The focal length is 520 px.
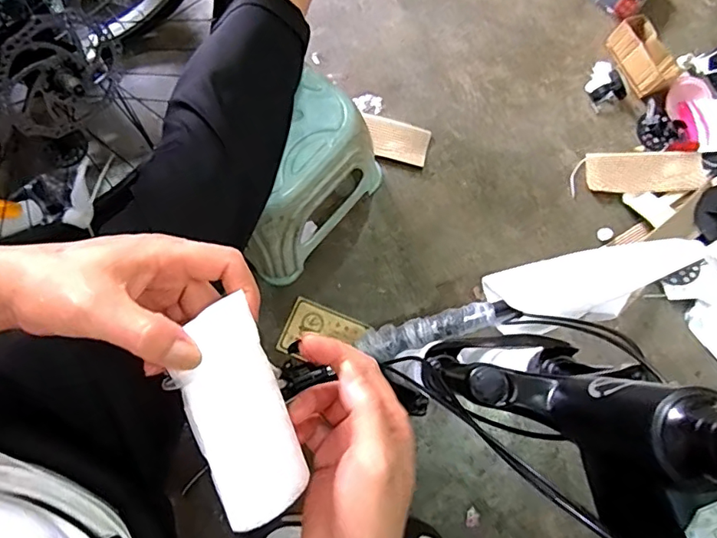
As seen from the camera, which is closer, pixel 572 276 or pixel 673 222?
pixel 572 276

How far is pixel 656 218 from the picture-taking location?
90.0 cm

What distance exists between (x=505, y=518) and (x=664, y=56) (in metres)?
0.846

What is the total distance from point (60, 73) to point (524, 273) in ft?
2.080

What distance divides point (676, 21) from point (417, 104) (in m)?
0.551

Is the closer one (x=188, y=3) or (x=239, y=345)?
(x=239, y=345)

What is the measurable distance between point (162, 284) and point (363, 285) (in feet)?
1.906

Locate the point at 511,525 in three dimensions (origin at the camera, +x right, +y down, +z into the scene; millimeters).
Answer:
(236, 395, 814)

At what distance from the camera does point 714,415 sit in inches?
9.90

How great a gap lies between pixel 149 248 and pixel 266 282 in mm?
556

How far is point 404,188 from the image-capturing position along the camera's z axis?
0.924m

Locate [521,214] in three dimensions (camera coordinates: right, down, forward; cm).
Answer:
(28.6, -9.6, 92.2)

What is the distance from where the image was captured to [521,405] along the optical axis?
0.397 meters

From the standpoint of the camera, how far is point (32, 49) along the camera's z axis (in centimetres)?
52.7

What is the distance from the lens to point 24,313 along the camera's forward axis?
0.940 feet

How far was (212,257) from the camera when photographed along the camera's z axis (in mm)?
317

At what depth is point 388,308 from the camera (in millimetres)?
876

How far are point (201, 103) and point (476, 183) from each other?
516 millimetres

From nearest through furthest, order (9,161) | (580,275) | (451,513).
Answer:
(580,275), (451,513), (9,161)

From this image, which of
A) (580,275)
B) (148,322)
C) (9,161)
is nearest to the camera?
(148,322)

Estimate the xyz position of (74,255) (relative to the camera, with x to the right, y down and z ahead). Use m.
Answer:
(-0.162, -0.007, 0.294)

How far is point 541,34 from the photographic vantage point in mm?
998

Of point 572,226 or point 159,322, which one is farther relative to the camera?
point 572,226
